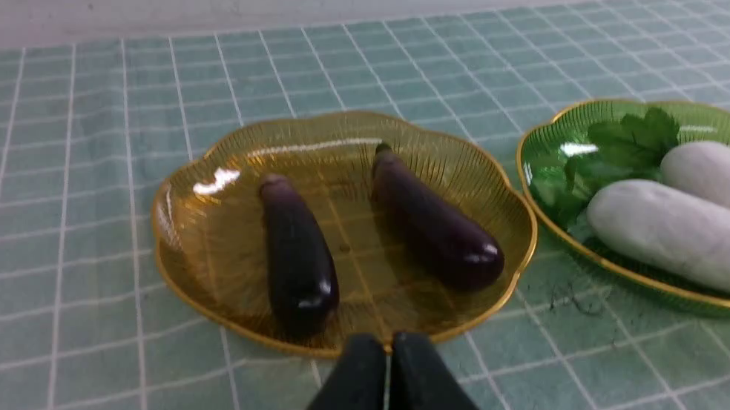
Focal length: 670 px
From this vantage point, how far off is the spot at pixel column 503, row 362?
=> Seen from the camera, the spot at pixel column 503, row 362 lies at a depth of 15.3 inches.
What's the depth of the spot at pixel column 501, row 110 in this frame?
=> The distance from the camera to the spot at pixel column 501, row 110 comes out to 24.5 inches.
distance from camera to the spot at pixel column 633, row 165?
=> The range from the camera to the spot at pixel column 633, row 165 is 21.4 inches.
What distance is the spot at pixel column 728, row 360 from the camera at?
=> Seen from the camera, the spot at pixel column 728, row 360 lies at a depth of 15.4 inches.
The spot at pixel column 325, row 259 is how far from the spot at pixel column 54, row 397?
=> As the crow flies, the spot at pixel column 54, row 397 to the spot at pixel column 325, row 259 is 6.5 inches.
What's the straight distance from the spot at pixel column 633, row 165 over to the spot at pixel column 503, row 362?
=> A straight line from the spot at pixel column 633, row 165 to the spot at pixel column 503, row 362 would be 9.6 inches long.
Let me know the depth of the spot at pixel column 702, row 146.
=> The distance from the camera to the spot at pixel column 702, row 146 is 19.3 inches.
